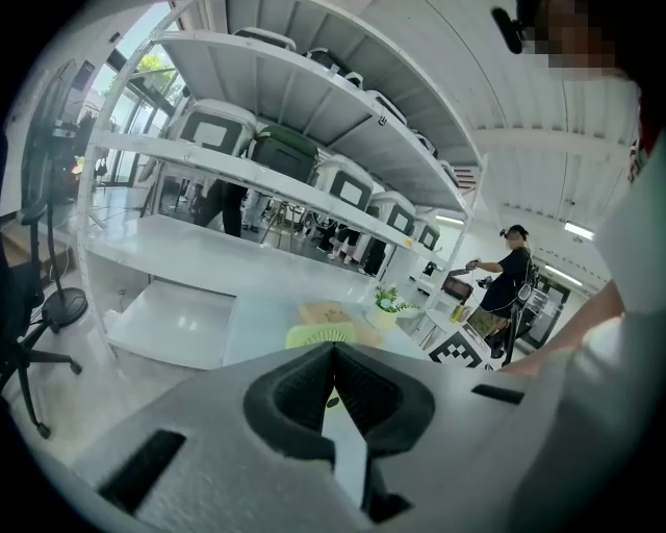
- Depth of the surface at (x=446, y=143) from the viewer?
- 32.0 in
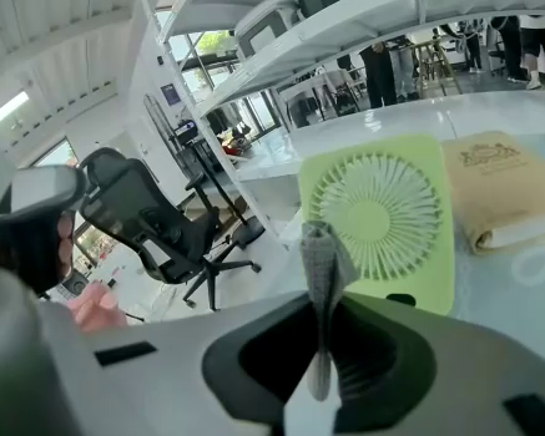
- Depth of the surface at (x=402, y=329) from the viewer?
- 2.2 in
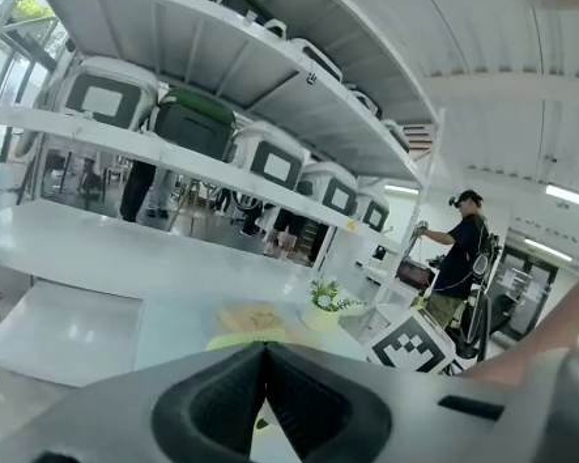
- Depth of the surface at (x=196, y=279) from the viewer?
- 24.4 in
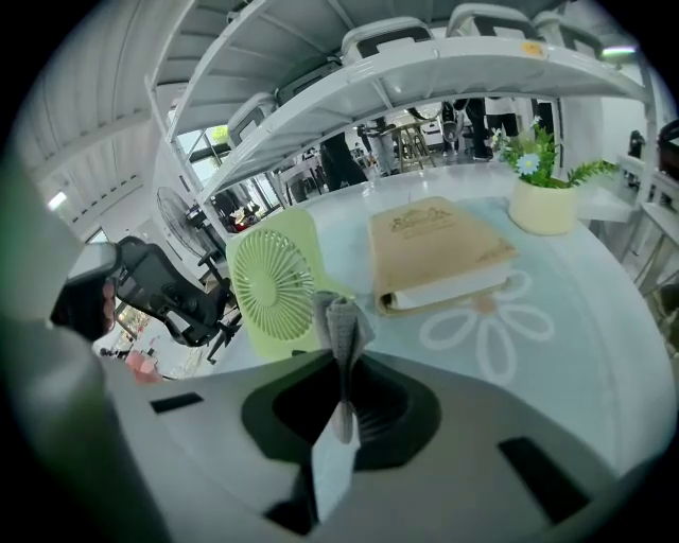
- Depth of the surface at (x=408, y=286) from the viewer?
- 5.8 in
